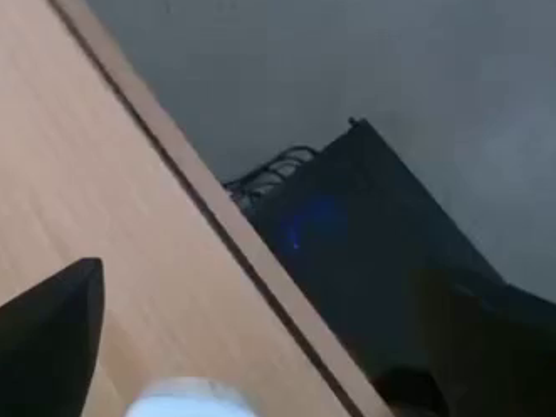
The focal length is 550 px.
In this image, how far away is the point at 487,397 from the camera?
3.48 inches

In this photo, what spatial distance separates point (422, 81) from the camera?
1.23m

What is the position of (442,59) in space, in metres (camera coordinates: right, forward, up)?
(0.359, 1.248, 0.329)

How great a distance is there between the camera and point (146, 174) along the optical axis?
201mm

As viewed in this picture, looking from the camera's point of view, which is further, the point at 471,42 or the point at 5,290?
the point at 471,42

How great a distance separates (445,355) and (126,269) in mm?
124

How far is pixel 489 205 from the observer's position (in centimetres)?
118.5

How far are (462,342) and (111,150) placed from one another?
14.7 cm

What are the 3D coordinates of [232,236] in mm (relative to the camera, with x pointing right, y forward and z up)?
(-18, 213, -11)

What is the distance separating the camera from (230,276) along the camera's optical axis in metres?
0.20

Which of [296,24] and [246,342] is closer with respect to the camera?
[246,342]

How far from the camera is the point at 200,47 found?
1146mm

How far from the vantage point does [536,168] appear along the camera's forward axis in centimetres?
122.5

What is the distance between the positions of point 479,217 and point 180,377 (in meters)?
1.08

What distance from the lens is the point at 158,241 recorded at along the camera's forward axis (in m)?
0.20

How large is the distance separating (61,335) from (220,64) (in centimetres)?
111.8

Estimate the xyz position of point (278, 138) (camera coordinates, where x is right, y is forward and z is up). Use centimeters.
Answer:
(-0.3, 113.2, 14.4)

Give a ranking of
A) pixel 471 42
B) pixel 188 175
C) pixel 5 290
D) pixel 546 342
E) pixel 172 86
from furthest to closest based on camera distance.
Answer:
1. pixel 471 42
2. pixel 172 86
3. pixel 188 175
4. pixel 5 290
5. pixel 546 342

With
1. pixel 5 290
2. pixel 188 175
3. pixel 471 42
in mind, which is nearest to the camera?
pixel 5 290

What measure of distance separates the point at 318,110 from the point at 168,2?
1.311ft

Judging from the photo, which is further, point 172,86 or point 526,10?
point 526,10

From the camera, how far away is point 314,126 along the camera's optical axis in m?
1.15

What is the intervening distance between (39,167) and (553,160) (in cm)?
124.4
